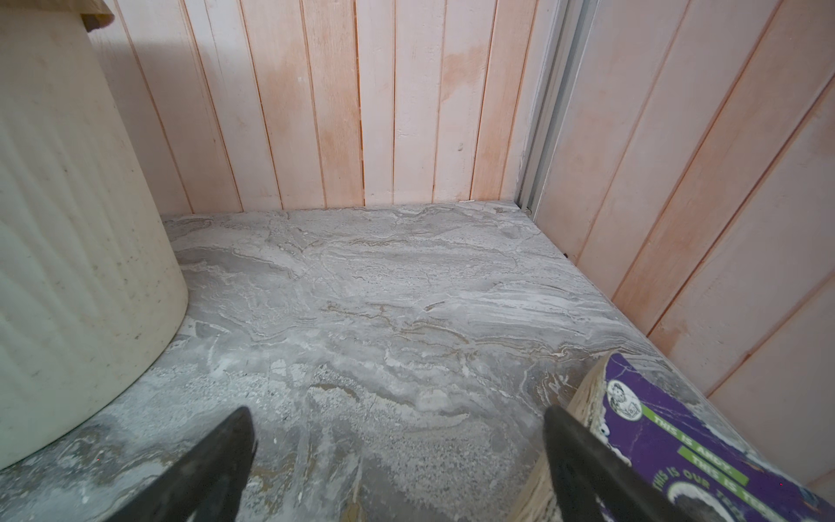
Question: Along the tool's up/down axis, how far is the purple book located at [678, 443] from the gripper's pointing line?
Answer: I'd say 7.9 cm down.

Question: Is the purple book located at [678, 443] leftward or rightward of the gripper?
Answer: I'd say right.

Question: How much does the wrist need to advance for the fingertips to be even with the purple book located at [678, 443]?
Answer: Roughly 4.2 cm.

